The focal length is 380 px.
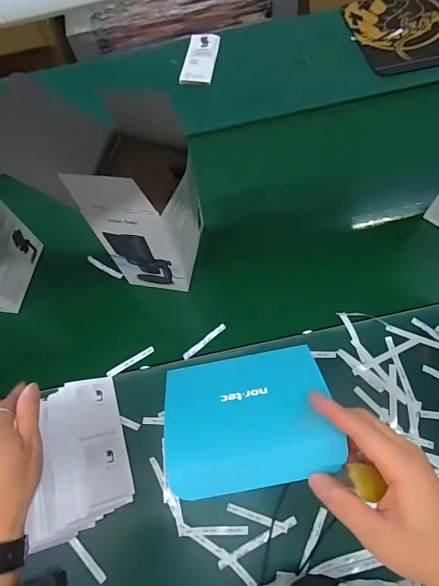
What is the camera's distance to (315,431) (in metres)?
0.313

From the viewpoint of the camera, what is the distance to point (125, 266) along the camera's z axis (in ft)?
2.134

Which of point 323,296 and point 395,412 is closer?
point 395,412

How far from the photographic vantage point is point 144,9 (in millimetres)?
1208

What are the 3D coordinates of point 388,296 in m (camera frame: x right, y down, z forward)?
(0.344, 0.007, 0.770)

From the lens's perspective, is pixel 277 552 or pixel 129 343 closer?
pixel 277 552

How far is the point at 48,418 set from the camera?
1.863 feet

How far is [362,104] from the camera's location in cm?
77.9

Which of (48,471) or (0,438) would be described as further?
(48,471)

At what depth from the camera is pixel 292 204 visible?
0.829m

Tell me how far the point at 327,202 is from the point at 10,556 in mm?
763

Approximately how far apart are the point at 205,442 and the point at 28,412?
191 mm

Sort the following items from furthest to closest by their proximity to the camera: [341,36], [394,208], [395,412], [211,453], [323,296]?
[341,36] → [323,296] → [394,208] → [395,412] → [211,453]

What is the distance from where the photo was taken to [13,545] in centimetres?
32.2

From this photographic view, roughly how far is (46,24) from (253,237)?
3.242 feet

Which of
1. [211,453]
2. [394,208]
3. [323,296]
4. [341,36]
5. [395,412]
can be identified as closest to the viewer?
[211,453]

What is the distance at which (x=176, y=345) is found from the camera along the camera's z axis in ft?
2.696

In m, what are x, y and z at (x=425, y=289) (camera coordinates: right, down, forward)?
(0.400, -0.007, 0.734)

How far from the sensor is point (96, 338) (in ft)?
2.598

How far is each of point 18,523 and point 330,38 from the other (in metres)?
1.103

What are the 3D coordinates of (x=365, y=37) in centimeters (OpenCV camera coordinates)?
(35.6, -62.0, 91.7)

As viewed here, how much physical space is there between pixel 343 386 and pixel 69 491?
16.98 inches

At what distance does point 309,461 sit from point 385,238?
22.84 inches
